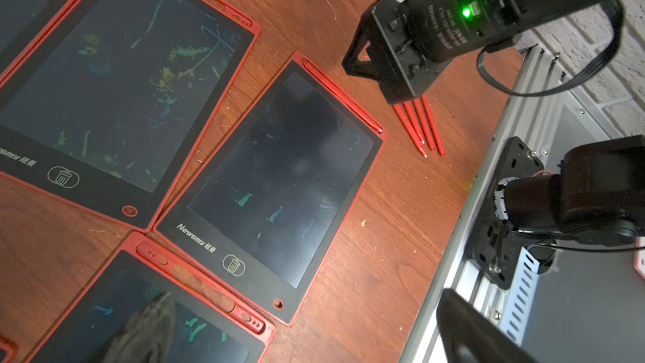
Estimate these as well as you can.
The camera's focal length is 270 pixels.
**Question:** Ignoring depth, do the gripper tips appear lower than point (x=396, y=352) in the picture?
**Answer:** No.

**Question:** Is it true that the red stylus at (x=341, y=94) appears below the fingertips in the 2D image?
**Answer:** No.

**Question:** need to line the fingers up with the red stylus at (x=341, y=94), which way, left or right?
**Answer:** Confirmed: right.

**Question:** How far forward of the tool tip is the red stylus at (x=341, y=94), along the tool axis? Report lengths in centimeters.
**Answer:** 24.0 cm ahead.

